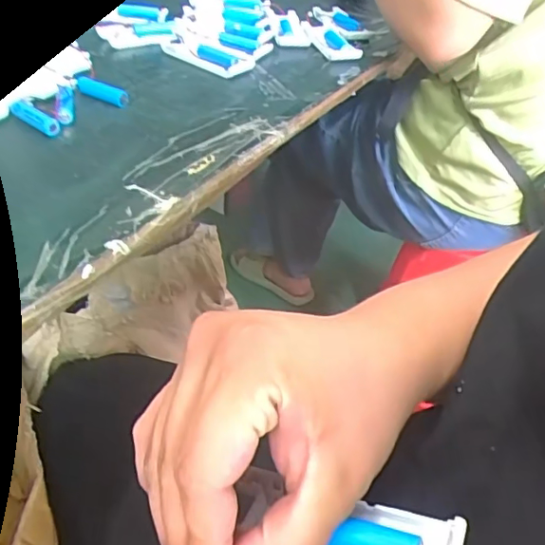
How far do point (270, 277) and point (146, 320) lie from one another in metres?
0.837

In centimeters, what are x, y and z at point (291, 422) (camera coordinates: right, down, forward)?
(0.7, 5.3, 19.9)

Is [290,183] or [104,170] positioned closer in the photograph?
[104,170]

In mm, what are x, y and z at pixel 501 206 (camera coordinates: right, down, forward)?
(322, -93, 790)

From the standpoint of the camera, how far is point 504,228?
2.666 ft

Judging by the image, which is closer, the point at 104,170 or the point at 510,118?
the point at 104,170

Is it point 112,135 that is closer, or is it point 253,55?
point 112,135

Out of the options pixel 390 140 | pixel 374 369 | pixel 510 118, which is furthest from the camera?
pixel 390 140

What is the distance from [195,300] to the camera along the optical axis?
2.297 ft

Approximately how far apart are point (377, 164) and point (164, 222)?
52.3 centimetres

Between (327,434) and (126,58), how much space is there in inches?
21.07

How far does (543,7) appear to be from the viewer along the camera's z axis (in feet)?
1.990

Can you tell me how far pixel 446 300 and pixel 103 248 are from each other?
0.713 feet

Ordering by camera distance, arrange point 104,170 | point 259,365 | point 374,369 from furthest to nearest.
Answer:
point 104,170
point 374,369
point 259,365

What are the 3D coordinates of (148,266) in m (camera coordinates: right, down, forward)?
(-0.126, -0.006, 0.573)

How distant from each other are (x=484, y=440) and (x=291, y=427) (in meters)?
0.090

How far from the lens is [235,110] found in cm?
52.6

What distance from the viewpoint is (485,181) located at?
2.526 feet

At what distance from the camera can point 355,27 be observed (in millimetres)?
744

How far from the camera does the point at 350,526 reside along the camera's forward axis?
0.216m

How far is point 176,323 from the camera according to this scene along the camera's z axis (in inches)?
27.48

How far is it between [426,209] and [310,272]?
0.606 m

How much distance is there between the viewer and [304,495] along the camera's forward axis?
0.659 ft
